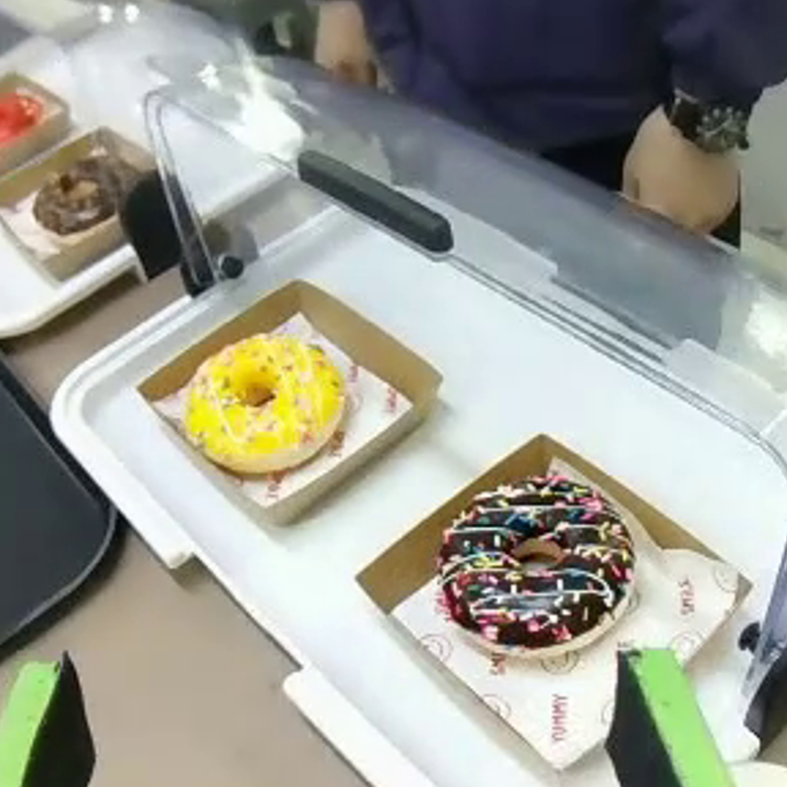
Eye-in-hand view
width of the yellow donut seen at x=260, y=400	9.0 cm
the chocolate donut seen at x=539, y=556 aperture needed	9.1 cm
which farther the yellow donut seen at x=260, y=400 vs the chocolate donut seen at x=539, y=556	the yellow donut
